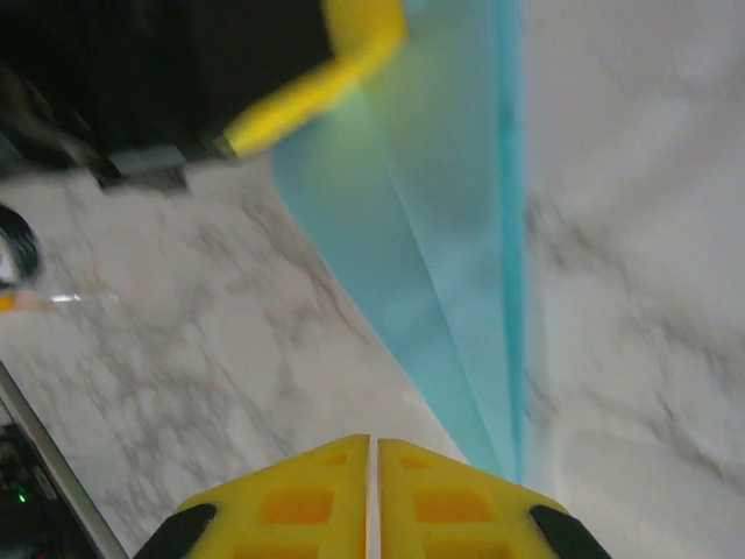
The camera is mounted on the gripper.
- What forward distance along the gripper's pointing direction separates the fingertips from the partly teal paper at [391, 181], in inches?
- Around 2.9 inches
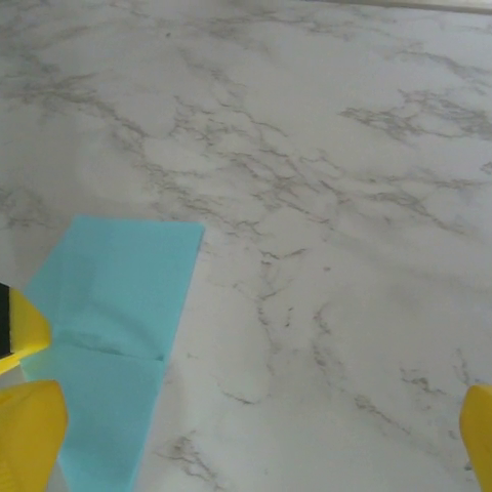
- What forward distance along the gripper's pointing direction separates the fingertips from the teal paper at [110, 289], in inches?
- Around 6.3 inches
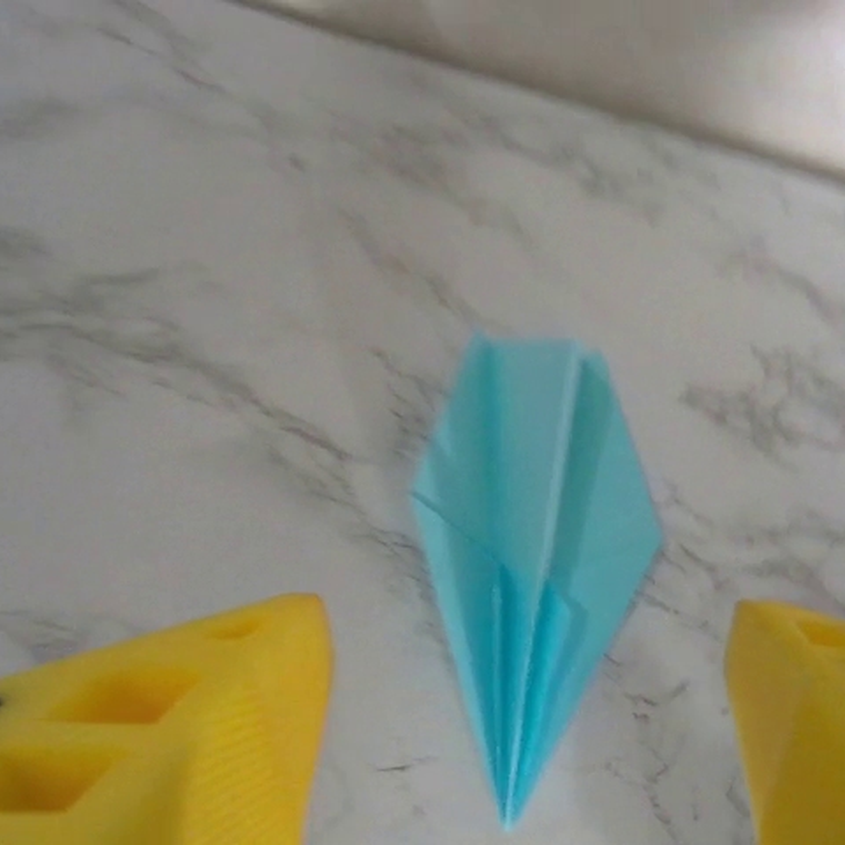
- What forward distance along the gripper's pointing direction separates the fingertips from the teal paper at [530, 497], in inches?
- Around 6.9 inches
